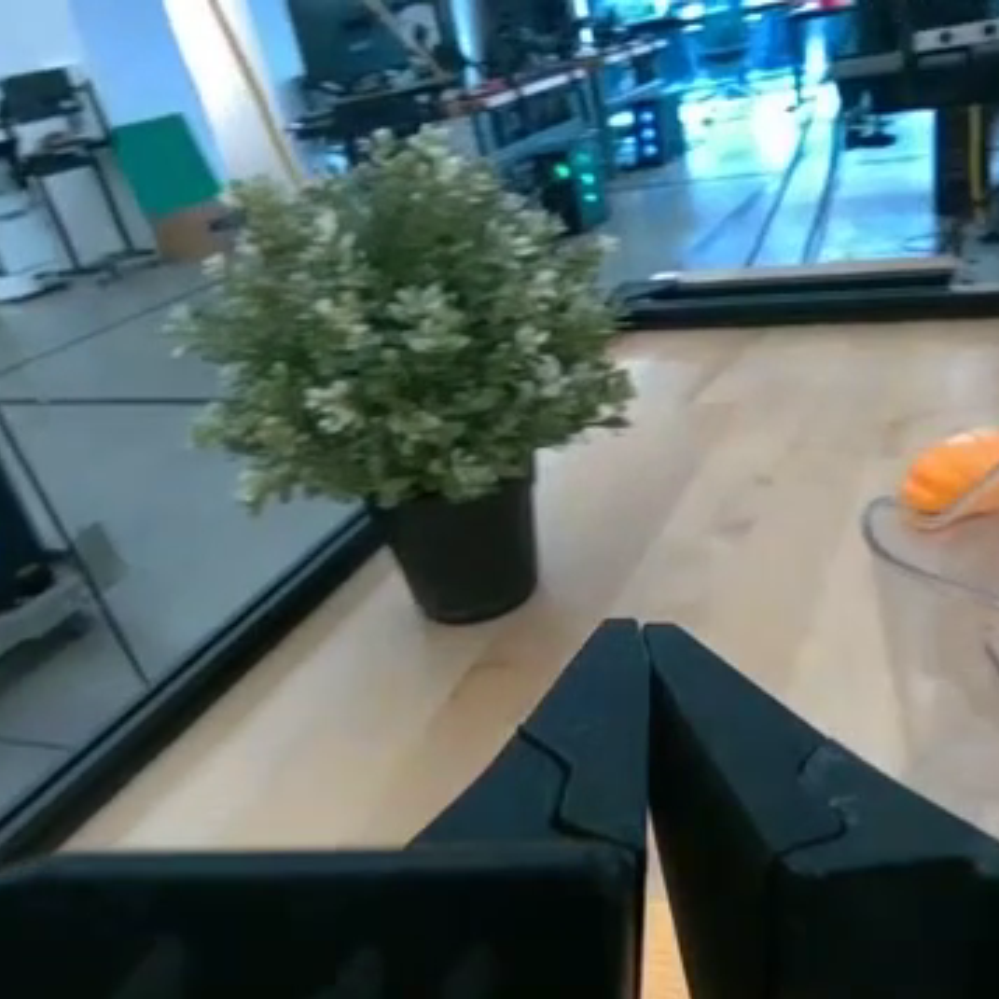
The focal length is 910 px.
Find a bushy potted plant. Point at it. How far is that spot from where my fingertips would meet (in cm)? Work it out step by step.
Where the fingertips would meet: at (651, 670), depth ≈ 11.0 cm
Bushy potted plant: at (401, 331), depth ≈ 34.3 cm
Ahead = object depth - fingertip depth = 34.3 - 11.0 = 23.3 cm
Right of the fingertips ≈ -7.3 cm
Down from the fingertips ≈ -8.7 cm
Distance = √(ahead² + right² + down²) = √(23.3² + (-7.3)² + (-8.7)²) = 25.9 cm
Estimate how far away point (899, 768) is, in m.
0.319
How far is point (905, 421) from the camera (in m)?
0.557
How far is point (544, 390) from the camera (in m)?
0.346
